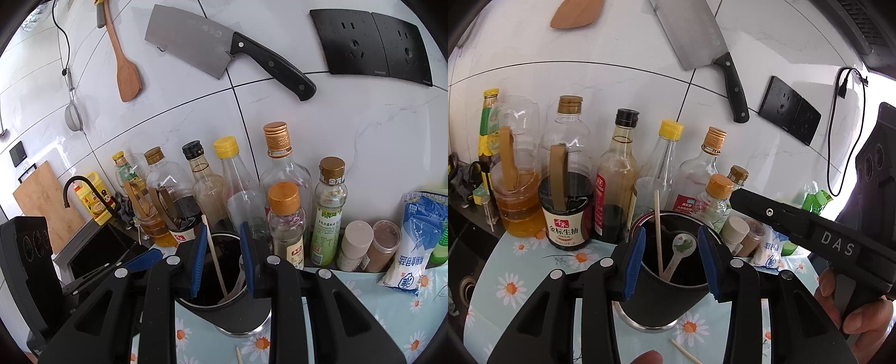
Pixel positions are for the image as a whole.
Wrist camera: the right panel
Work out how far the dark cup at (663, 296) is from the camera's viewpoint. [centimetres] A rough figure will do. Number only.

13

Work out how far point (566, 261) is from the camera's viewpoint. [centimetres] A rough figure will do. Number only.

25

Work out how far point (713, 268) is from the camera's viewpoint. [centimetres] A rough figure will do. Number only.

8

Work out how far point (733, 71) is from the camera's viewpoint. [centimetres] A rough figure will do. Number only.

21

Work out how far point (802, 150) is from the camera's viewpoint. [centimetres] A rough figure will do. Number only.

32

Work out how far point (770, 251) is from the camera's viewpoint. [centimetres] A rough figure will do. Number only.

36

